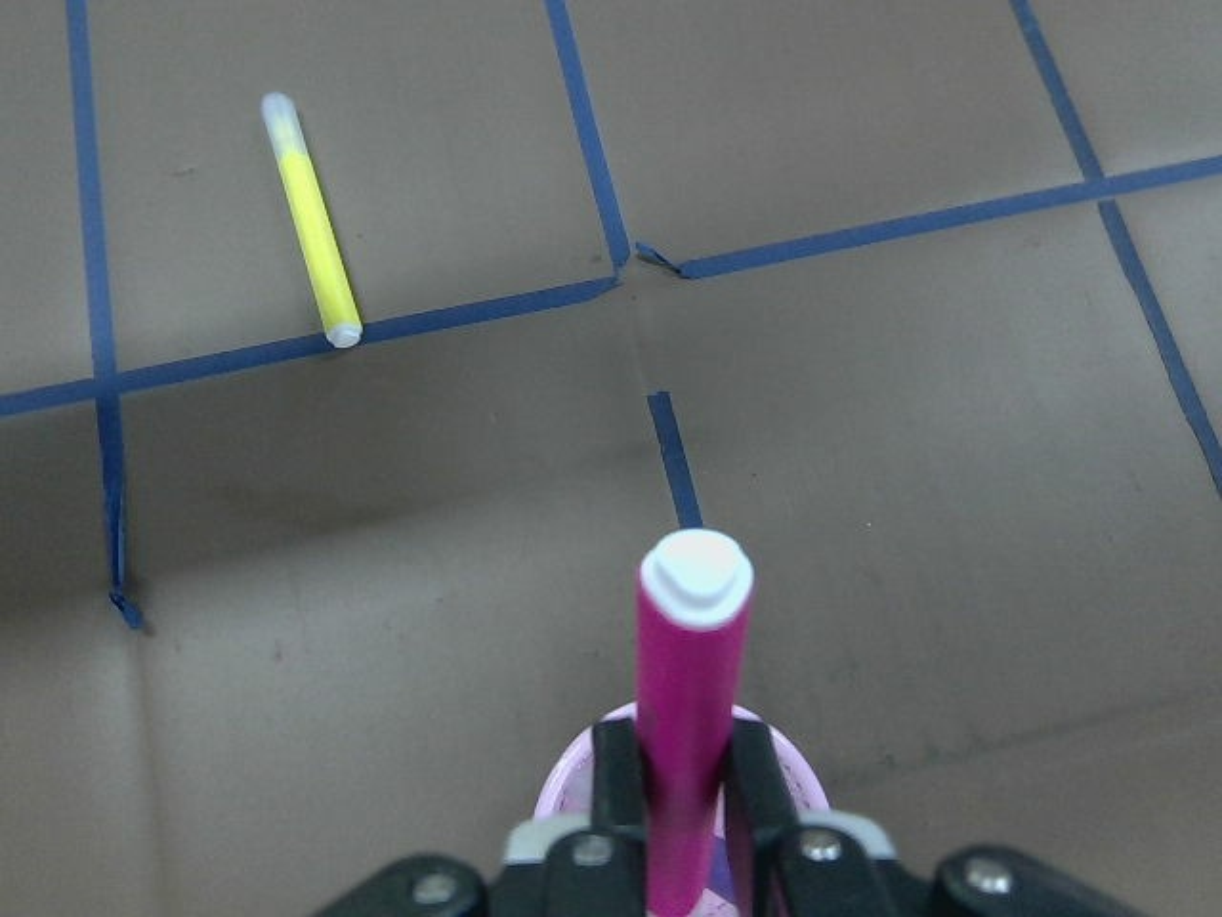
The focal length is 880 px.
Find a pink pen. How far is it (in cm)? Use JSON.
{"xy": [694, 587], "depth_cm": 11.8}
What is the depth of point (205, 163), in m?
0.42
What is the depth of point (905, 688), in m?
0.37
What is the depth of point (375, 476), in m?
0.39
